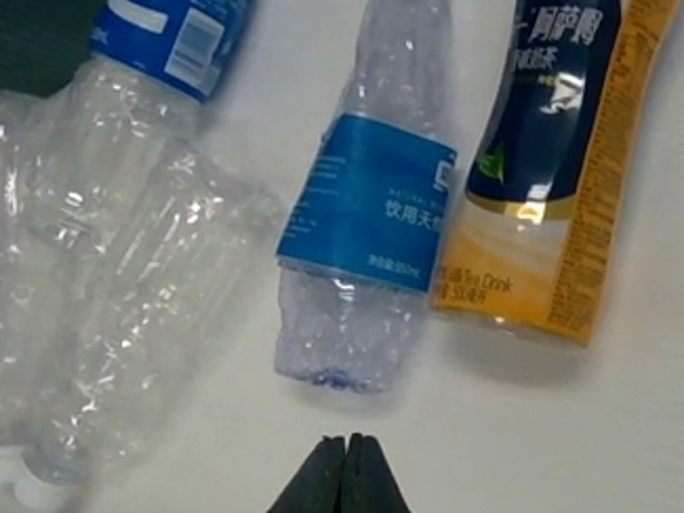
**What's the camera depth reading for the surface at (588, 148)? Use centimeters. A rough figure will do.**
30

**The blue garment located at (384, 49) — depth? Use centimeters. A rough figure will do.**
Not in view

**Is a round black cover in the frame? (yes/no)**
No

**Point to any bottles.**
(342, 331)

